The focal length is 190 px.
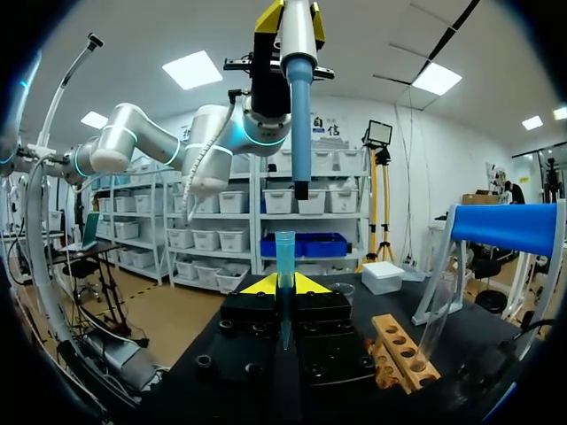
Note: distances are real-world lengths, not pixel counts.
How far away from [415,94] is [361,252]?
7.835ft

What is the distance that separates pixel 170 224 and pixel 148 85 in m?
2.056

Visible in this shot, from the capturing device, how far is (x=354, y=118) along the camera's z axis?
91.41 inches

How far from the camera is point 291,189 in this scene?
1.766 m

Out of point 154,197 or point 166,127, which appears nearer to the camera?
point 154,197

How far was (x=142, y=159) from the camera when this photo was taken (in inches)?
80.51

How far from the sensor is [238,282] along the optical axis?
1708 mm

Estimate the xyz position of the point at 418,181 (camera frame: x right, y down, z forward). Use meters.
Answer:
(1.931, -0.378, 2.243)

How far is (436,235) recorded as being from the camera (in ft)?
7.091

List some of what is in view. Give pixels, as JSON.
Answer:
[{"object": "blue bar", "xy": [500, 229]}]

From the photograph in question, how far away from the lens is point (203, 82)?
6.003ft

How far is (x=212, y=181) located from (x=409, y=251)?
2.742 meters

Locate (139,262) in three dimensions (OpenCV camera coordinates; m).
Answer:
(-2.186, 0.826, 2.031)

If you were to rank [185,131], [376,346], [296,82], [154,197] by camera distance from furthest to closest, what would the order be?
[185,131] > [154,197] > [376,346] > [296,82]

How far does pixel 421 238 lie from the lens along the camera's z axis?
2.218 meters

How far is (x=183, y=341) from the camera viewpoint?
1003 millimetres

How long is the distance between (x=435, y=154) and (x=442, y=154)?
0.622 feet

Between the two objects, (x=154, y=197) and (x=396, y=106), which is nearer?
(x=154, y=197)
